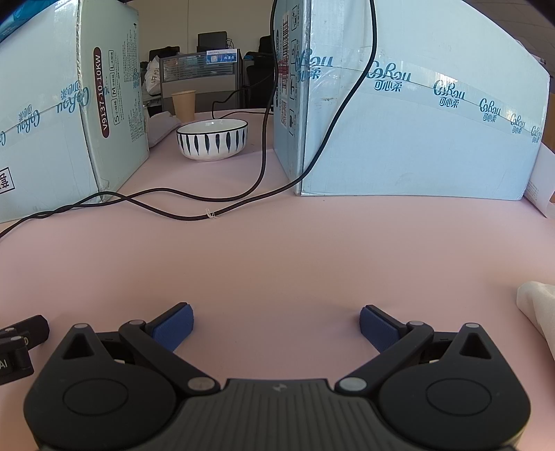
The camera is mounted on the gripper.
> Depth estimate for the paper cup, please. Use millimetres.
The depth is 618 mm.
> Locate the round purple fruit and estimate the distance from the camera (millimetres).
This photo doesn't show any round purple fruit.
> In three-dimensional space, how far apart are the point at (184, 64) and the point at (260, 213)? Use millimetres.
roughly 2180 mm
